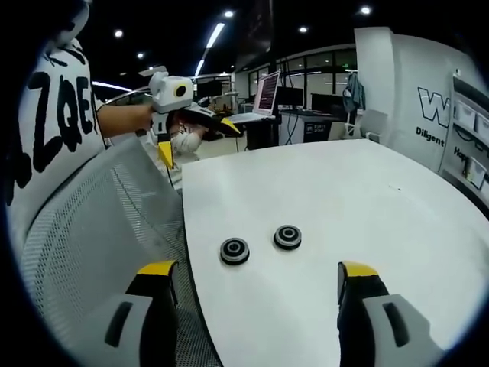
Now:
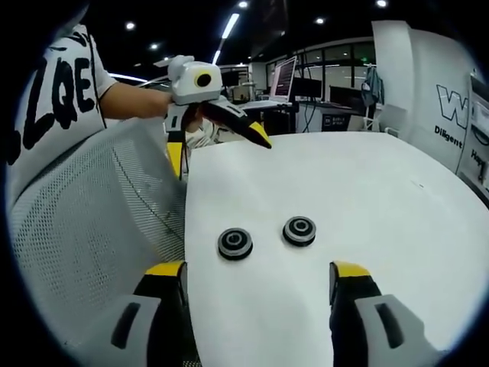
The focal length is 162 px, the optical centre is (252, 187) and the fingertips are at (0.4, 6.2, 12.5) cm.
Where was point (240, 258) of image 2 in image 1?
[239, 263]
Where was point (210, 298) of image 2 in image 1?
[218, 298]
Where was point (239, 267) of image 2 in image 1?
[239, 271]
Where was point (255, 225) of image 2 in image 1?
[248, 233]
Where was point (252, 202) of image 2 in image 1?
[244, 214]
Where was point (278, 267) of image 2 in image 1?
[272, 269]
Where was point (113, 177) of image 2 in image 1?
[115, 194]
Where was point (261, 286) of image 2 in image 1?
[260, 285]
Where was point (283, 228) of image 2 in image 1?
[273, 236]
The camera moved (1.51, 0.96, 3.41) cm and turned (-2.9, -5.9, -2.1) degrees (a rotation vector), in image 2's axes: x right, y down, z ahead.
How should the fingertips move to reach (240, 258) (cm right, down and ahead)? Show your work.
Match in image 1: (239, 263)
Lens distortion: small
With the camera's turn undone = (239, 263) rotated by (2.9, 5.9, 2.1) degrees = (253, 253)
Disparity in x = 253 - 240 = 13 px
Pixels from centre = 253 - 252 = 1 px
Depth = (focal length * move right - pixels from centre * move ahead) / disparity = (162 * 1.51 - 1 * 3.41) / 13 = (244.62 - 3.41) / 13 = 241.21 / 13 = 18.6 cm
Right of the camera ~ -1.5 cm
Down from the camera ~ 8.7 cm
Offset = (right, down, depth) - fingertips = (-1.5, 8.7, 18.6) - (0.4, 6.2, 12.5) = (-1.9, 2.5, 6.1) cm
Between the fingers? no
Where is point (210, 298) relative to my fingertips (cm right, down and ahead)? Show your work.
Match in image 1: (218, 298)
Lens distortion: significant, but it mostly cancels in the depth
With the camera's turn undone = (218, 298) rotated by (2.9, 5.9, 2.1) degrees = (232, 284)
Disparity in x = 232 - 210 = 22 px
Pixels from centre = 232 - 252 = -20 px
Depth = (focal length * move right - pixels from centre * move ahead) / disparity = (162 * 1.51 - (-20) * 3.41) / 22 = (244.62 - (-68.2)) / 22 = 312.82 / 22 = 14.2 cm
Right of the camera ~ -4.6 cm
Down from the camera ~ 12.1 cm
Offset = (right, down, depth) - fingertips = (-4.6, 12.1, 14.2) - (0.4, 6.2, 12.5) = (-5.0, 5.9, 1.7) cm
Between the fingers? no
